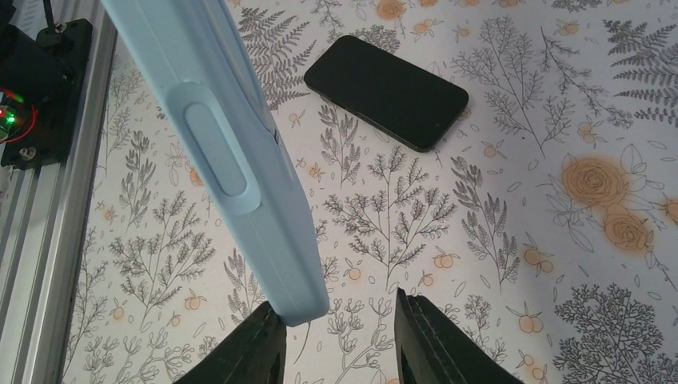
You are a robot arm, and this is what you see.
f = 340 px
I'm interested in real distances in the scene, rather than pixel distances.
Between point (x=412, y=82) and point (x=141, y=258), the distance is 29 cm.
Of the black phone seen at (x=386, y=90) and point (x=532, y=226), the one in front from the camera's view is point (x=532, y=226).
Point (x=141, y=258) appears at a camera distance of 30 cm.
